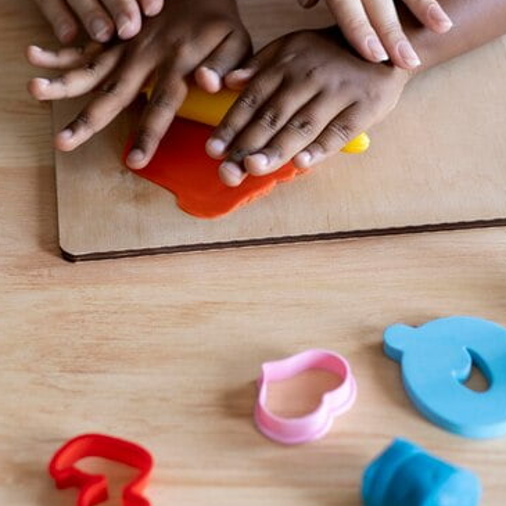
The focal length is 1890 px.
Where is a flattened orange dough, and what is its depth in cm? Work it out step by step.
Location: (203, 173)
Edge pixels: (126, 147), (265, 194)
Size in pixels = √((265 - 126)² + (194 - 147)²) = 147 px
Physical size ≈ 8.5 cm
Depth = focal length · physical size / size in pixels = 1890 · 8.5 / 147 = 109.3 cm
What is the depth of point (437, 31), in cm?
113.4
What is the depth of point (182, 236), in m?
1.062
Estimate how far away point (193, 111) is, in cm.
113.2
